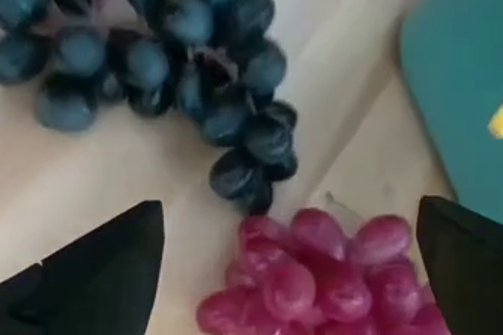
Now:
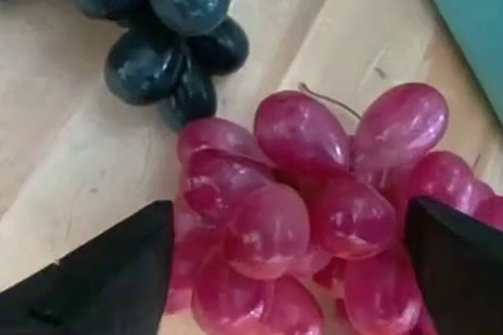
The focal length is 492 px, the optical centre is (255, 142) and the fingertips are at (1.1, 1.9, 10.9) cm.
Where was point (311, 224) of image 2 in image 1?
[316, 293]
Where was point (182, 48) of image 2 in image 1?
[258, 169]
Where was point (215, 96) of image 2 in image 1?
[272, 198]
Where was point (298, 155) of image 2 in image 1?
[314, 248]
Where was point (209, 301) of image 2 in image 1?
[247, 332]
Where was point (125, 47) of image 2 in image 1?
[225, 164]
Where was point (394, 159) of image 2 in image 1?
[373, 261]
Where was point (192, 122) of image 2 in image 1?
[253, 216]
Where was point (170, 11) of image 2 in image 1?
[257, 149]
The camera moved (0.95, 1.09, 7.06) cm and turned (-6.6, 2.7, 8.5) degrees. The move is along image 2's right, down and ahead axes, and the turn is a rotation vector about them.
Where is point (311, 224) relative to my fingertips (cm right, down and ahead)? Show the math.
In image 1: (316, 293)
Lens distortion: small
Corrected for the turn = (316, 293) rotated by (6.6, -2.7, -8.5) degrees = (308, 224)
Shift in x = 308 - 311 = -3 px, too small to triangulate
Depth by eye ≈ 9.9 cm
Right of the camera = (x - centre x) × depth / focal length = (311 - 255) × 9.9 / 492 = 1.1 cm
Down from the camera = (y - centre y) × depth / focal length = (224 - 142) × 9.9 / 492 = 1.7 cm
From the fingertips = (right, down, depth) - fingertips = (1.1, 1.7, 9.9) - (1.1, 1.9, 10.9) = (0.0, -0.2, -1.0) cm
Would the fingertips close on that exact spot? yes
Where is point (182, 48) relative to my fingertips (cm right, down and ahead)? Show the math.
In image 1: (258, 169)
Lens distortion: small
Corrected for the turn = (258, 169) rotated by (6.6, -2.7, -8.5) degrees = (235, 113)
Shift in y = 113 - 48 = 65 px
Pixels from centre = 113 - 142 = -29 px
Depth = (focal length × move down - pixels from centre × move ahead) / shift = (492 × 1.09 - (-29) × 7.06) / 65 = (536.28 - (-204.74)) / 65 = 741.02 / 65 = 11.4 cm
Right of the camera = (x - centre x) × depth / focal length = (182 - 255) × 11.4 / 492 = -1.7 cm
Down from the camera = (y - centre y) × depth / focal length = (48 - 142) × 11.4 / 492 = -2.2 cm
From the fingertips = (right, down, depth) - fingertips = (-1.7, -2.2, 11.4) - (1.1, 1.9, 10.9) = (-2.8, -4.1, 0.5) cm
Would the fingertips close on that exact spot? no
